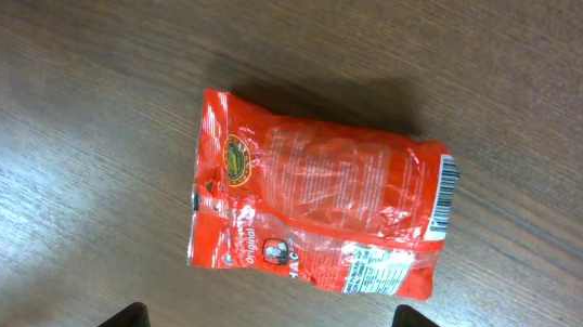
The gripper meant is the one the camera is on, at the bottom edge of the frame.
The red snack packet is located 0.090 m from the end effector's fingertips.
